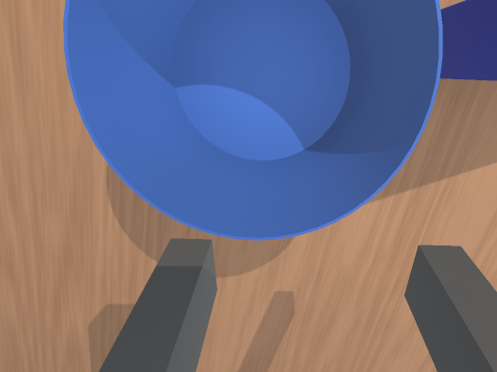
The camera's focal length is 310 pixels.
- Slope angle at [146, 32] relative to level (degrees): 82
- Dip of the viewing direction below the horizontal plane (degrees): 69
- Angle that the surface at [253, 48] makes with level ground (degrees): 0
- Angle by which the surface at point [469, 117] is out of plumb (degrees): 90
